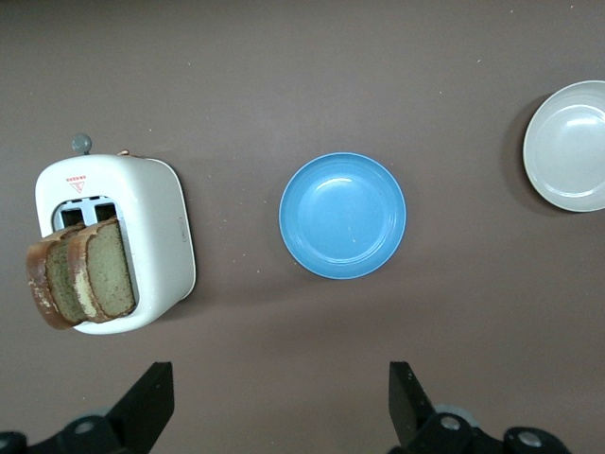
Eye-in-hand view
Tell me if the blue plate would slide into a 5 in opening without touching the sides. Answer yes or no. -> no
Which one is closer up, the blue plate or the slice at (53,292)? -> the slice
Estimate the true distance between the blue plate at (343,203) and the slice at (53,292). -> 15.7 in
